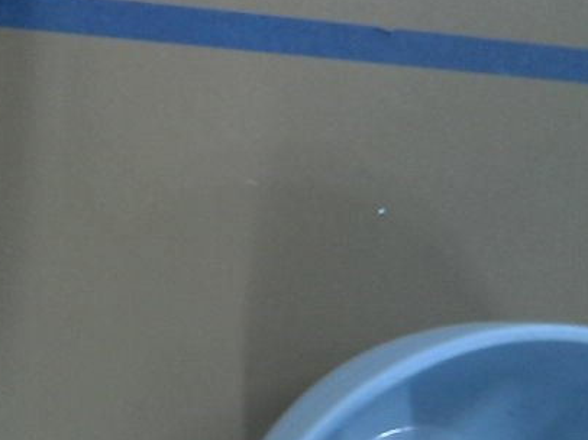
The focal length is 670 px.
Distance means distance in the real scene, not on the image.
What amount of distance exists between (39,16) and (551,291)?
161 millimetres

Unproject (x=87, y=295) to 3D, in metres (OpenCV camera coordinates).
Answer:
(-0.053, 0.020, 0.169)

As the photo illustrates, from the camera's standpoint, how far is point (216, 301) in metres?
0.178

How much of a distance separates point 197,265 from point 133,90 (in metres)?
0.048

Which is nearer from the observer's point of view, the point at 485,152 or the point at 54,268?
the point at 54,268

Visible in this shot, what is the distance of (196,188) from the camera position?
0.174 metres

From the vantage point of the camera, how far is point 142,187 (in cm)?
17.1

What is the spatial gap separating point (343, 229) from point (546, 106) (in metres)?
0.070

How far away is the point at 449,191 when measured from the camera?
193 millimetres

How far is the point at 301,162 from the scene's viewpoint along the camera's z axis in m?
0.181

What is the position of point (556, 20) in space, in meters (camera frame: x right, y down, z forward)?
(0.075, -0.057, 0.197)

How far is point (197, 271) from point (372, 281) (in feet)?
0.160

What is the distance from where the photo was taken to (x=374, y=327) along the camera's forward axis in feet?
0.625

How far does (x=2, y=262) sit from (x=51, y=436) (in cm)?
4.6

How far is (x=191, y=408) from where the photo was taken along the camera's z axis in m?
0.179

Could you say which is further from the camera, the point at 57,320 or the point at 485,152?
the point at 485,152

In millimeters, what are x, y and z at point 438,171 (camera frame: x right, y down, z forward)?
(40, -14, 191)

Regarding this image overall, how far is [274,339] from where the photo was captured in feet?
0.601

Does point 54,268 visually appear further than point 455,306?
No

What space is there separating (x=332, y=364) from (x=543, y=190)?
0.079 m

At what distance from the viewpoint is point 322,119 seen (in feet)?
0.595
